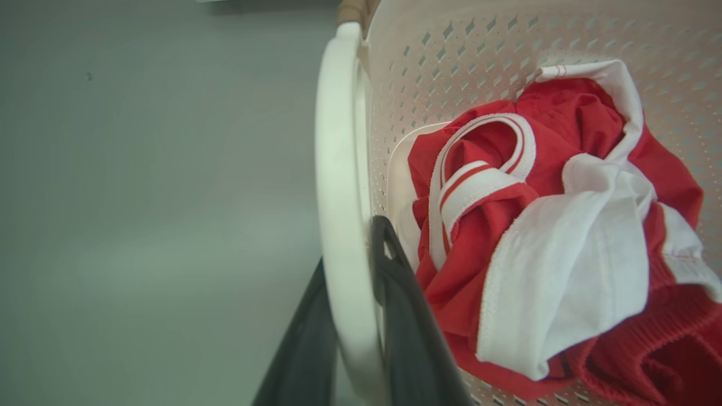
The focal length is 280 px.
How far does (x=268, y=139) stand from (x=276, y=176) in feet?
0.18

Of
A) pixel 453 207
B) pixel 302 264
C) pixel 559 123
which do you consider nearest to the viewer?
pixel 453 207

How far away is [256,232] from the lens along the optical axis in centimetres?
33.5

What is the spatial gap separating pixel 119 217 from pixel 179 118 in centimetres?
15.6

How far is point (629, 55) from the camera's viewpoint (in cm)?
17.9

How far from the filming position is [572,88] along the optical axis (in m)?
0.19

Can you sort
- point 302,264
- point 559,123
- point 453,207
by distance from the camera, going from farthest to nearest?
1. point 302,264
2. point 559,123
3. point 453,207

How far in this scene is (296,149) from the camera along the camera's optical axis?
0.39 metres

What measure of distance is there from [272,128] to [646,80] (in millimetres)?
392

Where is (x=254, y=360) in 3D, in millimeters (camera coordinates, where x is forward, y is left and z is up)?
(278, 110, -148)

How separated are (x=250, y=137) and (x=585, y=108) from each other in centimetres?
37.2

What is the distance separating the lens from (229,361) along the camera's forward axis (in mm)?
270

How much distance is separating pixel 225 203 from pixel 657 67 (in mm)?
447

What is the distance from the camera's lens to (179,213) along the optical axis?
13.96 inches

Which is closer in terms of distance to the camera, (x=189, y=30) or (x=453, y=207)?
(x=453, y=207)

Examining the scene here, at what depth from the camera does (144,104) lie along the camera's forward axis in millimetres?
369

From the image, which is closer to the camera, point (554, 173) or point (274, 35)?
point (554, 173)

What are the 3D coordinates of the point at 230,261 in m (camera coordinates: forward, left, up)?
(0.305, 0.147, -0.051)

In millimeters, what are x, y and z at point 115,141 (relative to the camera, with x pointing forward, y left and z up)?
(361, 339, 104)

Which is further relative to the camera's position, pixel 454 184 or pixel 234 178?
pixel 234 178

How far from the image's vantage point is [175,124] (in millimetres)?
372

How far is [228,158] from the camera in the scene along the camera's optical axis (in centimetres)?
37.8

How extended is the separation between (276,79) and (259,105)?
0.05 meters
